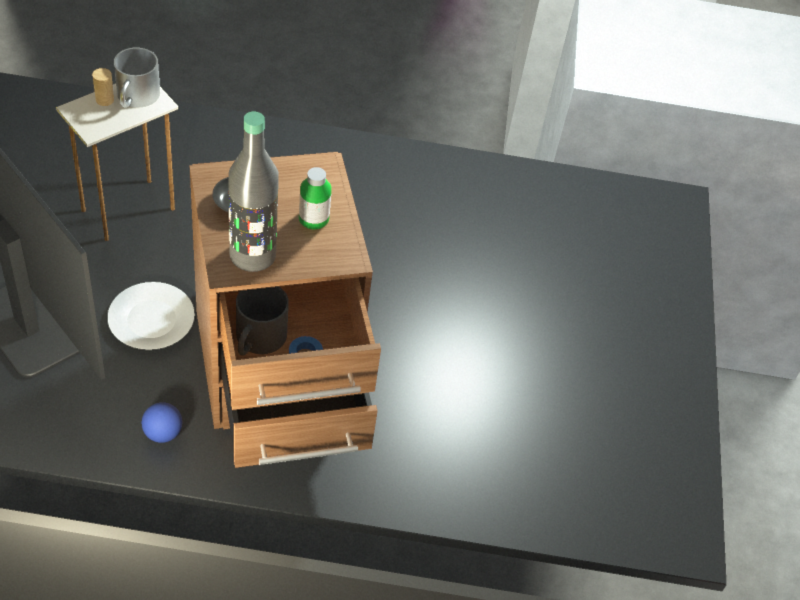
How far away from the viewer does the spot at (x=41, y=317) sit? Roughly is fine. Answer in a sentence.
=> In this image, the depth of the spot at (x=41, y=317) is roughly 8ft.
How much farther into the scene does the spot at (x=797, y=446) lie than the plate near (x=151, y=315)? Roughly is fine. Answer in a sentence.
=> The front-to-back separation from the plate near (x=151, y=315) back to the spot at (x=797, y=446) is 3ft.
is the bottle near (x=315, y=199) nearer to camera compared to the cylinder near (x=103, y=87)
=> Yes
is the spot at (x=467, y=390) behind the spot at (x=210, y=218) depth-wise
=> Yes
